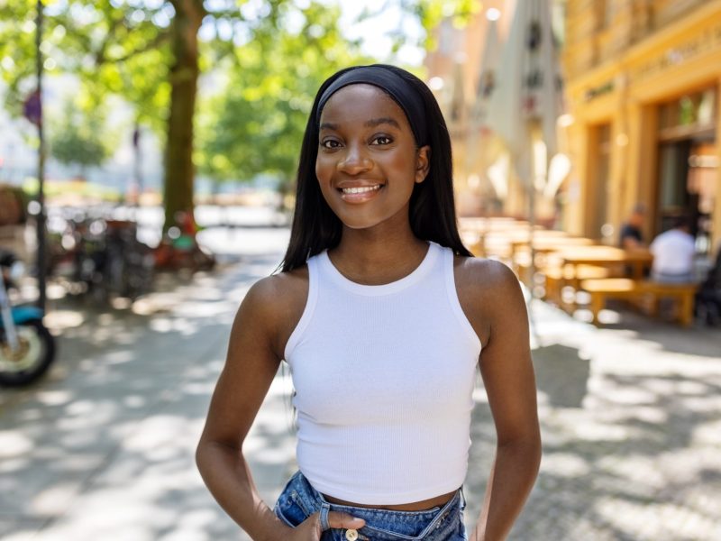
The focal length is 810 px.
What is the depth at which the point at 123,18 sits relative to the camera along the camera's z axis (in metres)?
14.7

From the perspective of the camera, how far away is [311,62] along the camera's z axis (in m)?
22.5

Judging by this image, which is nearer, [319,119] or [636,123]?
[319,119]

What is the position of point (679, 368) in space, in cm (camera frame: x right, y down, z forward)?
(284, 87, 725)

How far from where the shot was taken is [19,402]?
6.23 m

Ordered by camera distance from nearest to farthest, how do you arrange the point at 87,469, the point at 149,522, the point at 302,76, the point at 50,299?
the point at 149,522 → the point at 87,469 → the point at 50,299 → the point at 302,76

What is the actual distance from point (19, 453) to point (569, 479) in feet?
10.8

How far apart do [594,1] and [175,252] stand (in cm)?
1025

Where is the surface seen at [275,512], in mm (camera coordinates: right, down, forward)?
(-170, 484, 1628)

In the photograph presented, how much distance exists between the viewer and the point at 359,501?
5.03ft

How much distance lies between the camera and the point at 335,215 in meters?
1.75

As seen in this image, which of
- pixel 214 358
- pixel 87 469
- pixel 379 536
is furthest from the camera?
pixel 214 358

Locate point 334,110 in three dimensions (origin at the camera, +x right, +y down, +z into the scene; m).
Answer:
(-0.05, -0.31, 1.56)

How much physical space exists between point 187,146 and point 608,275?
988 cm

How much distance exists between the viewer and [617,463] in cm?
474

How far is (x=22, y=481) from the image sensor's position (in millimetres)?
4527

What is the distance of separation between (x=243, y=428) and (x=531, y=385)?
59 centimetres

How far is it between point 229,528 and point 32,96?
21.7ft

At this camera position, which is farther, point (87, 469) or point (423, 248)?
point (87, 469)

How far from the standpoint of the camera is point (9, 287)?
6.98m

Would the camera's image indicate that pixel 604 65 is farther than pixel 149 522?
Yes

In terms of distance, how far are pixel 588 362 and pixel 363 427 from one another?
6.30m

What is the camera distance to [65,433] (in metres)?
5.43
